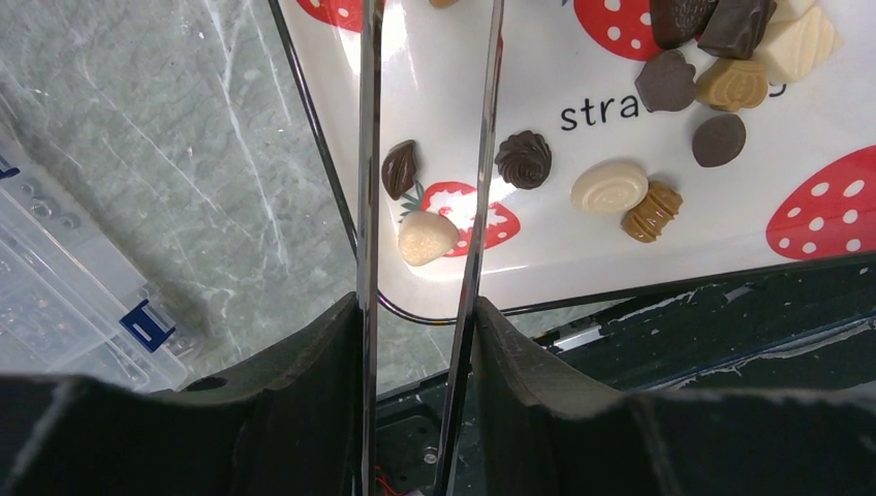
<question>To set a sponge in the same half of the image as the part of the strawberry-print tray at [780, 207], should the robot put it in the right or left half?</question>
<answer>right</answer>
<question>Is the part of the strawberry-print tray at [780, 207] lost if only the left half of the frame is kept?</question>
<answer>yes</answer>
